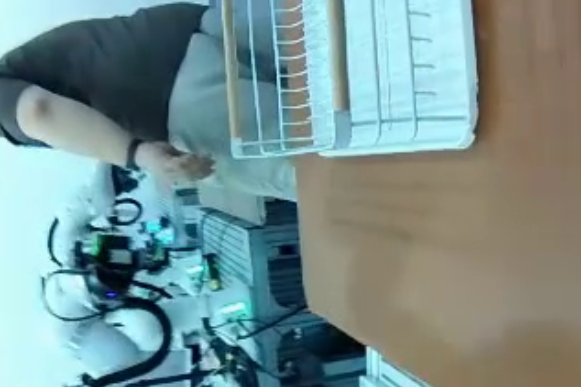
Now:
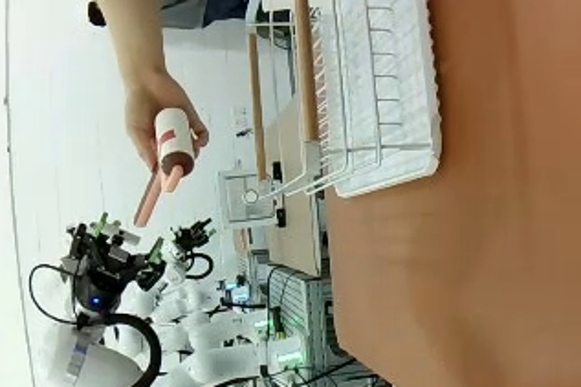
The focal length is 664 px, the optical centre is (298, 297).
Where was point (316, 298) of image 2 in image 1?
[259, 247]
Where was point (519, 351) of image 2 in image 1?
[570, 346]
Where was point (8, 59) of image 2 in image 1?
out of view
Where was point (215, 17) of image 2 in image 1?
out of view
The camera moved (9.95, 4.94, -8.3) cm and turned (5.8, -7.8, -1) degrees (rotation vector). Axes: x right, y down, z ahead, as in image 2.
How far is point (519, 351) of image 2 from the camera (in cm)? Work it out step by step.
Same point in image 1: (570, 346)
Lens distortion: too large to triangulate
Depth by eye ≈ 56.4 cm
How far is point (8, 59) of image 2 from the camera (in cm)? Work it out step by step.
Same point in image 1: out of view, so can't triangulate
Depth by eye ≈ 387.6 cm
